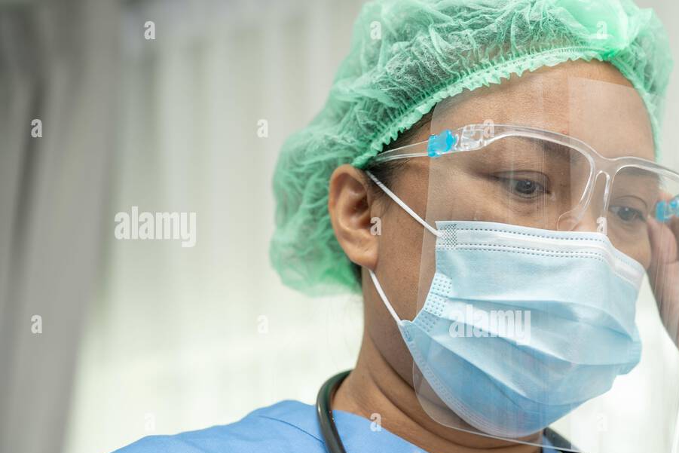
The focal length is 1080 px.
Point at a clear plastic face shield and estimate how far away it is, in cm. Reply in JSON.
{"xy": [558, 266], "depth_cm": 64.8}
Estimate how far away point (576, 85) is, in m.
0.673
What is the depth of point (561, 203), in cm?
65.5
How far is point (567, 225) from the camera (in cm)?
65.4
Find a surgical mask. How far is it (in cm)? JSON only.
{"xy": [522, 322], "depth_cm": 65.4}
